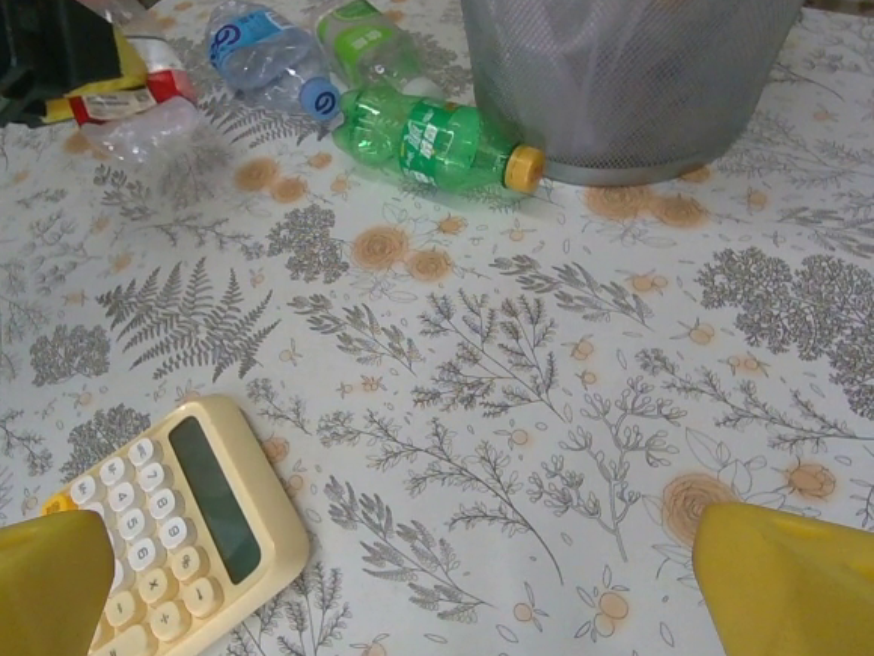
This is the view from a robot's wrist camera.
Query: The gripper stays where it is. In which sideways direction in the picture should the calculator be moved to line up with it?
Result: right
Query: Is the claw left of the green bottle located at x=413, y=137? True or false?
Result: true
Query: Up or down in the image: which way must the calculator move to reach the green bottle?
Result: up
